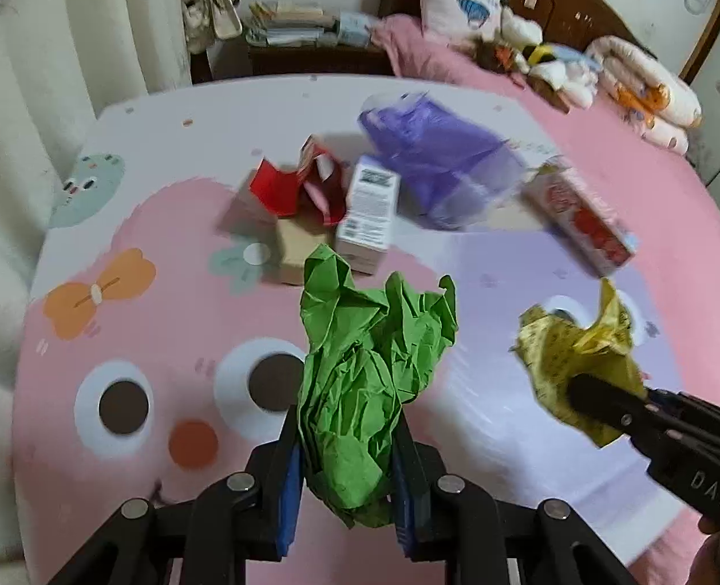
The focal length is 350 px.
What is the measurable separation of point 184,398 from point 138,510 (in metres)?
0.161

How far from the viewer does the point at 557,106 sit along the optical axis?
2.887 ft

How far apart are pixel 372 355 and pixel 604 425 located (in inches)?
4.85

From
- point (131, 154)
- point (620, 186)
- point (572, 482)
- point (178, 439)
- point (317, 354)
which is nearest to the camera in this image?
point (317, 354)

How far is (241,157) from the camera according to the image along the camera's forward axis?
31.9 cm

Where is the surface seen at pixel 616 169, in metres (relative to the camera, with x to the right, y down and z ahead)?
(0.737, -0.371, 0.773)

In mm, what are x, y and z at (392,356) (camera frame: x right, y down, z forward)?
(10, 19, 106)

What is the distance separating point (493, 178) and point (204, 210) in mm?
245

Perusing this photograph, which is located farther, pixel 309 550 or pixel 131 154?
pixel 131 154

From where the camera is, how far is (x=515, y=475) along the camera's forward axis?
206 millimetres

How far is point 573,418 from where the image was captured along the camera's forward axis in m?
0.135

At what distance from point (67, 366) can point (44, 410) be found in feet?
0.134

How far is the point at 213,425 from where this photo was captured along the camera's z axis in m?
0.196

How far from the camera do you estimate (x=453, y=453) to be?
210 mm

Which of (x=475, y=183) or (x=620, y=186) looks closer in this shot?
(x=475, y=183)

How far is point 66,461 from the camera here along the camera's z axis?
15.9cm

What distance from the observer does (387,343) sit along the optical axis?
109 millimetres

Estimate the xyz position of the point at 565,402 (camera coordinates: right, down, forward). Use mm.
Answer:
(95, 48, 136)

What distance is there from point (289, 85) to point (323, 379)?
0.443m

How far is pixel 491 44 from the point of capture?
87.0 centimetres

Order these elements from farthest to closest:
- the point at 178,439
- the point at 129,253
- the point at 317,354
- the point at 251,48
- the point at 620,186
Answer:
the point at 251,48, the point at 620,186, the point at 129,253, the point at 178,439, the point at 317,354

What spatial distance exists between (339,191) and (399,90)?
0.974 ft

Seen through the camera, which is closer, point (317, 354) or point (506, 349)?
point (317, 354)
